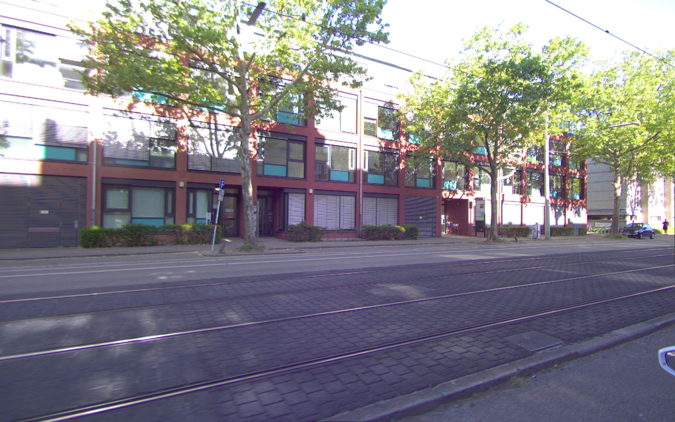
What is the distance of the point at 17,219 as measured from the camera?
15.1 meters

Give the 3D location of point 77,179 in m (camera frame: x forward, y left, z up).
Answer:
(16.20, 12.27, 1.52)

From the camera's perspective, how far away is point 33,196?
15.4 meters

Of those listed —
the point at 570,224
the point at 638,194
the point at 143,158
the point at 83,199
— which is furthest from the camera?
the point at 638,194

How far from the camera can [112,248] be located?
13.6 metres

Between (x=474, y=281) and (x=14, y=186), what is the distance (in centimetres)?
1887

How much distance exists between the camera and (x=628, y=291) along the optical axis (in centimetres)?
633

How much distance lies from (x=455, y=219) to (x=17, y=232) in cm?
2858

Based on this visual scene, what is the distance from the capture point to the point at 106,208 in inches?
667

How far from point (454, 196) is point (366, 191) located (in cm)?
1011

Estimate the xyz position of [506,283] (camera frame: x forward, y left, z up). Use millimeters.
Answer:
(6983, -3348, -1364)

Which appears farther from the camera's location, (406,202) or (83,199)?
(406,202)

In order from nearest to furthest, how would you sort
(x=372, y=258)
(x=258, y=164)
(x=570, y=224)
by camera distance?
(x=372, y=258), (x=258, y=164), (x=570, y=224)

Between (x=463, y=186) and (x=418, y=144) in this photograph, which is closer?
(x=418, y=144)

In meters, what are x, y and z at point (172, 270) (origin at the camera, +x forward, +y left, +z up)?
(8.88, 4.30, -1.41)

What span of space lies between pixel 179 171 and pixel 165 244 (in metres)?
4.44

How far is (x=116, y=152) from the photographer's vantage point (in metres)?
17.0

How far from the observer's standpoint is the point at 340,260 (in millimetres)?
11452

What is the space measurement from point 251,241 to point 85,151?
9.25 m

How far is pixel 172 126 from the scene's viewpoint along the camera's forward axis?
18.2 metres

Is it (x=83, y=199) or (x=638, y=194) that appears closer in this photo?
(x=83, y=199)

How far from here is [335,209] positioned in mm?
23124

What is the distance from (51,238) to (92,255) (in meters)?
5.52
